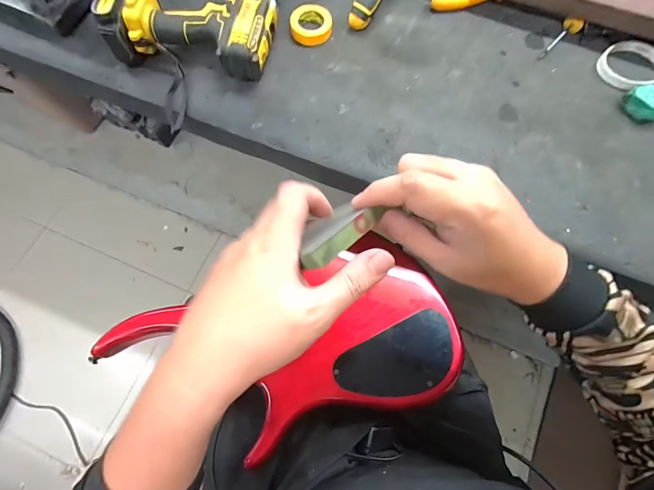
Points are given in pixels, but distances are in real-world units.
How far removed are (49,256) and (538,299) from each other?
58.92 inches

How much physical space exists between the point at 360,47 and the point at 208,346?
0.466 metres

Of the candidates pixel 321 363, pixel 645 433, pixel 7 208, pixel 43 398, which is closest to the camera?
pixel 645 433

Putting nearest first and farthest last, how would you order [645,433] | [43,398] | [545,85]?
[645,433]
[545,85]
[43,398]

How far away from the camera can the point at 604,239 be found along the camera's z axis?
0.377 metres

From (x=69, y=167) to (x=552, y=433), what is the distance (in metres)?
1.924

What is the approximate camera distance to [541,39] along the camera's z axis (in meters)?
0.479

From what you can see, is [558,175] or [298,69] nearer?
[558,175]

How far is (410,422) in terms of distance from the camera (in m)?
0.421

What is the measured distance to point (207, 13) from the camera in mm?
436

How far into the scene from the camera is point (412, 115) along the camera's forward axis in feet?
1.430

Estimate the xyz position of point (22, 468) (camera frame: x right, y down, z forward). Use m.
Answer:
(-0.966, 0.710, 0.987)

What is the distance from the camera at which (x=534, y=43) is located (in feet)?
1.567

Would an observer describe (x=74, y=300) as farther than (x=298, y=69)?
Yes

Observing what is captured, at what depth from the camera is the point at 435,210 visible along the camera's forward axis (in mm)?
214

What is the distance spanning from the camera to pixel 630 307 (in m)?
0.257

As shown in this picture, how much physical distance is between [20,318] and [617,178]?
159.6cm

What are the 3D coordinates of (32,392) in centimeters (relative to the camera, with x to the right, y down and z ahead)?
(-96.3, 48.5, 102.9)

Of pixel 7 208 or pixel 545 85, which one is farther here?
pixel 7 208

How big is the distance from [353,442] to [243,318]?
30.2cm

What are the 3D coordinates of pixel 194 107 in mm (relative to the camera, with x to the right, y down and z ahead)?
(-181, -187, 445)

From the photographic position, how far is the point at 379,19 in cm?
49.5

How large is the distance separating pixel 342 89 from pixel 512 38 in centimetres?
26.9
